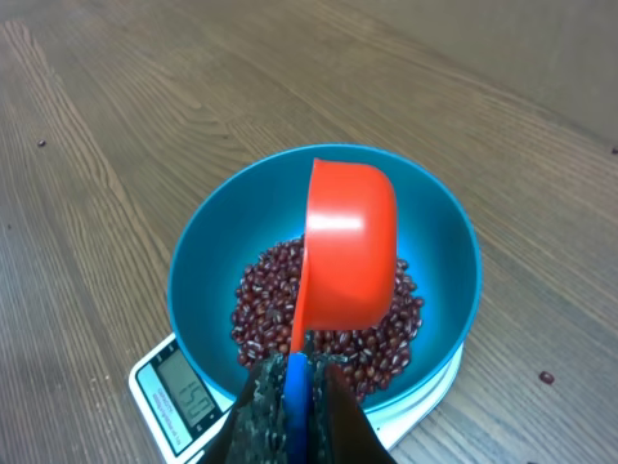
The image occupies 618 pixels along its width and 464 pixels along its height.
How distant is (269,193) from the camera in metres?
0.286

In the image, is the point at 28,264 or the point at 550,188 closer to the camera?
the point at 550,188

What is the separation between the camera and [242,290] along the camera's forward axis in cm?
27.9

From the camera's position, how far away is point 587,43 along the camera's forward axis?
36.3 centimetres

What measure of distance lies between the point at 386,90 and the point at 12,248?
16.29 inches

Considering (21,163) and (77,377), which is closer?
(77,377)

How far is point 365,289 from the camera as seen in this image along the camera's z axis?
13.3 centimetres

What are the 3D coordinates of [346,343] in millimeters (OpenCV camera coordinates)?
(23, 66, 250)

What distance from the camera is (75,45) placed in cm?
62.4

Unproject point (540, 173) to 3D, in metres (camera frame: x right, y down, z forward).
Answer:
(0.203, -0.052, 0.365)

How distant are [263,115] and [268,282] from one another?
250 millimetres

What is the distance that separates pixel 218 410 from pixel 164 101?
1.253 feet

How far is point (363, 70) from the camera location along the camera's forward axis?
1.597ft

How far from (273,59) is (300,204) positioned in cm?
30.4

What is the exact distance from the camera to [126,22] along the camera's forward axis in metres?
0.643

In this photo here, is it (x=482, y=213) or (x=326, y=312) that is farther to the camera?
(x=482, y=213)

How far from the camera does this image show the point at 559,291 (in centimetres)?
30.1

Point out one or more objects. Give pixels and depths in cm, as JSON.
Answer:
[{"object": "scoop", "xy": [350, 251], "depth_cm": 13.2}, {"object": "bowl", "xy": [205, 251], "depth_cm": 26.2}]
